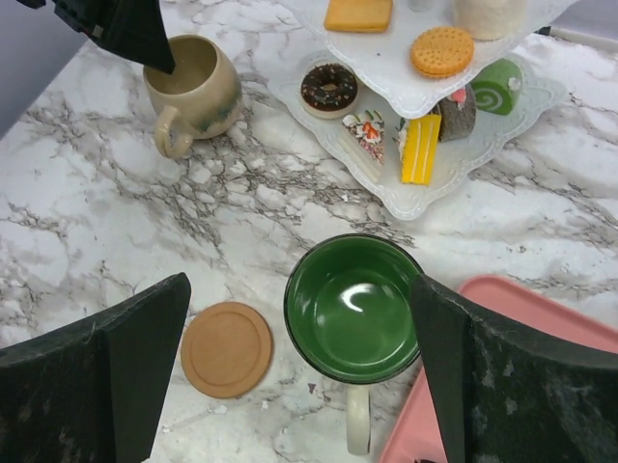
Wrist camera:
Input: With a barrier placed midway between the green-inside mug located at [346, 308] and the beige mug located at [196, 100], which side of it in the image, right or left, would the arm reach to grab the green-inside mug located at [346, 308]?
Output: Right
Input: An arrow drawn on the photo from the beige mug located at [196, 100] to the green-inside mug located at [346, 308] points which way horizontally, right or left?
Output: Right
